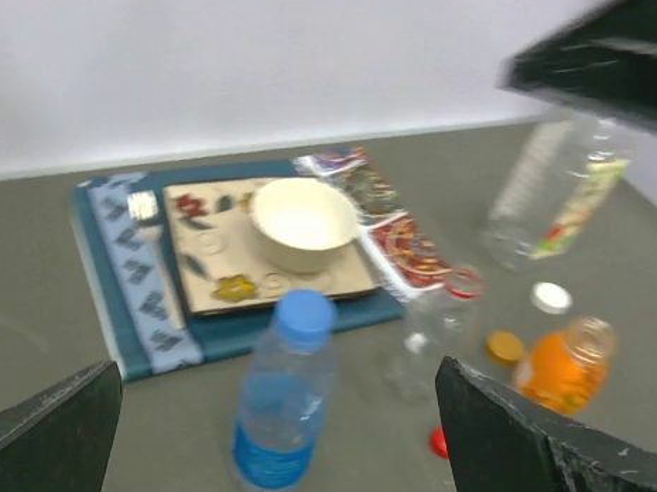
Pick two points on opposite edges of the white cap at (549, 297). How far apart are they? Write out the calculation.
True size ≈ 4.7 cm
Edges: (532, 294), (571, 302)
Size in pixels = √((571 - 532)² + (302 - 294)²) = 40 px
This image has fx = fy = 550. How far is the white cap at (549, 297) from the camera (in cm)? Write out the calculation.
Depth = focal length × true size / size in pixels = 550 × 4.7 / 40 = 64.6 cm
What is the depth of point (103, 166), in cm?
73.5
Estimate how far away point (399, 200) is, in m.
0.75
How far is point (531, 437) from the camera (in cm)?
9.2
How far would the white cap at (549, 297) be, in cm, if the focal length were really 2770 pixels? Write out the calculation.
Depth = focal length × true size / size in pixels = 2770 × 4.7 / 40 = 325.5 cm
